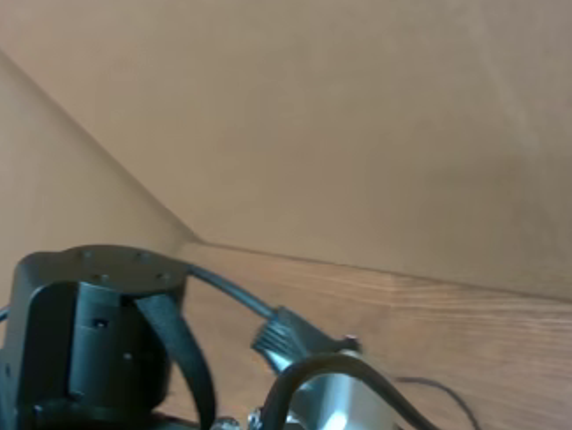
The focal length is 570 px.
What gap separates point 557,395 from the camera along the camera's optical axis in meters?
0.53

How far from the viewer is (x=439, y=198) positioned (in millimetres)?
550

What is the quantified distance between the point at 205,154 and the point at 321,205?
0.555 feet

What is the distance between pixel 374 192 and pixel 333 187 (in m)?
0.06

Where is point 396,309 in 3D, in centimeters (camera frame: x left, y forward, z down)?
(-13.7, 70.5, 11.7)

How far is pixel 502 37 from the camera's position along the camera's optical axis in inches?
14.43

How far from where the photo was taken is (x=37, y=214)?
92.8 centimetres

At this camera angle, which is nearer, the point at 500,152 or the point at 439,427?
the point at 500,152

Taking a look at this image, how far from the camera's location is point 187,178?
842 mm

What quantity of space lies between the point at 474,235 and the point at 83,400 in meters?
0.44

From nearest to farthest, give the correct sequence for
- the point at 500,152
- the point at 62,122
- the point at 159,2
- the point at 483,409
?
the point at 500,152 → the point at 159,2 → the point at 483,409 → the point at 62,122

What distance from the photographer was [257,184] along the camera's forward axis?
2.404 ft

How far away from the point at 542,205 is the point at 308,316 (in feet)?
1.26

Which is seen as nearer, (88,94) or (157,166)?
(88,94)

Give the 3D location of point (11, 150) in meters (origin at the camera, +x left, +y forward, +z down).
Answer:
(0.434, 0.895, -0.101)

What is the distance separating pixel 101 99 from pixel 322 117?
0.37 meters

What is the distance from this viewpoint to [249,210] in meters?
0.82

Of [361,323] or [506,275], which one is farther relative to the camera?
[361,323]

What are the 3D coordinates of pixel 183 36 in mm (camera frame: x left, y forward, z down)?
(96, 541, -167)

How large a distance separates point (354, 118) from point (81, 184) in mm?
619

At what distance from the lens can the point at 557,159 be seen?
0.43 m

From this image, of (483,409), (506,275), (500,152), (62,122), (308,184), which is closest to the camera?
(500,152)

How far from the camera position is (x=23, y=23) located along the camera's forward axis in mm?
696
